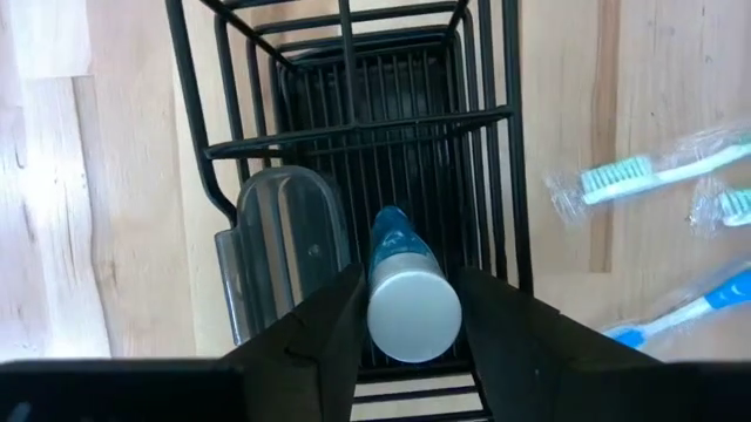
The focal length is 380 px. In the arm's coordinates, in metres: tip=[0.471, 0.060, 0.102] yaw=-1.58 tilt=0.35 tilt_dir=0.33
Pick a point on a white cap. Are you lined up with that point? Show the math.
White cap: pixel (404, 276)
Where the gripper would land: (414, 280)
Gap right in the picture ~ -0.001 m
Gap up in the picture ~ 0.005 m
Picture right, in the arm's axes = (cos(yaw), sin(yaw)) = (cos(-1.58), sin(-1.58)) = (-0.009, -1.000)
Picture up, in the arm's axes = (-sin(yaw), cos(yaw)) = (1.000, -0.009)
Move = gap right * picture right + gap up * picture up = -0.001 * (-0.009, -1.000) + 0.005 * (1.000, -0.009) = (0.005, 0.001) m
Target = tip + move = (0.471, 0.060) + (0.005, 0.001) = (0.476, 0.061) m
Distance to move = sqrt(0.005**2 + 0.001**2) = 0.005 m
Lined up (within 0.02 m)? 0.005 < 0.02, so yes
